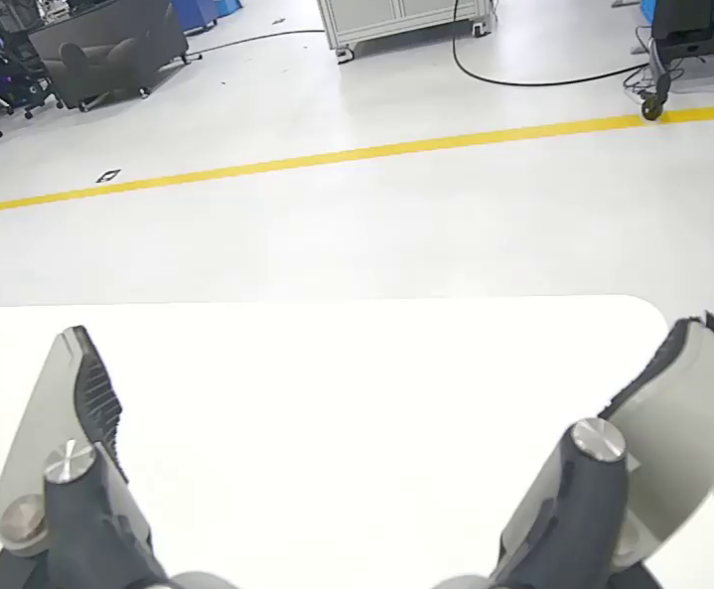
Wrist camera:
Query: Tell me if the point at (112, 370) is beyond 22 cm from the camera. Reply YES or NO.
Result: YES
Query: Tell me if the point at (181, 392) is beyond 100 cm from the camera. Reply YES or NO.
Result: NO
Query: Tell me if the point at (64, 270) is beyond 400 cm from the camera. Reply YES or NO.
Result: NO
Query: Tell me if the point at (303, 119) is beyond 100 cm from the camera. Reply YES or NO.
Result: YES
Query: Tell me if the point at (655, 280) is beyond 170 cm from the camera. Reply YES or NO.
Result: NO
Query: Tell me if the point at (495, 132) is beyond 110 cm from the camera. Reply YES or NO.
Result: YES
